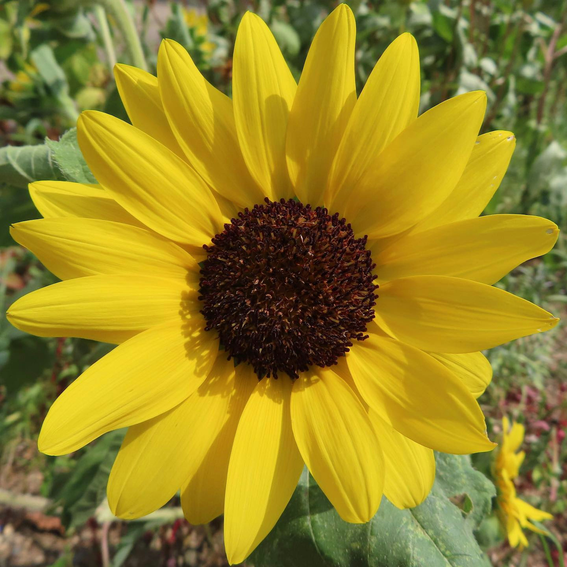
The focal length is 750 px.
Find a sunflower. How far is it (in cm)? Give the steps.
Position in the image: (279, 282)
Edge pixels: (45, 452), (481, 95)
Span in the image = sqrt((481 - 45)^2 + (452 - 95)^2) = 564 px
Physical span ≈ 12.1 cm
Distance = focal length * physical span / span in the image = 750 * 12.1 / 564 = 16.1 cm
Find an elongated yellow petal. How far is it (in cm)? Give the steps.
Position in the image: (321, 106)
Edge pixels: (303, 201), (343, 4)
Span in the image = sqrt((343 - 303)^2 + (201 - 4)^2) = 201 px
Physical span ≈ 4.3 cm
Distance = focal length * physical span / span in the image = 750 * 4.3 / 201 = 16.0 cm
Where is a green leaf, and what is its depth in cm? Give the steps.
Position in the image: (54, 79)
Edge pixels: (38, 47), (75, 121)
Span in the image = sqrt((75 - 38)^2 + (121 - 47)^2) = 83 px
Physical span ≈ 3.1 cm
Distance = focal length * physical span / span in the image = 750 * 3.1 / 83 = 28.0 cm
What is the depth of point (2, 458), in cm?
30.0
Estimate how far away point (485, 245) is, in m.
0.16
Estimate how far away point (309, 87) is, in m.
0.16
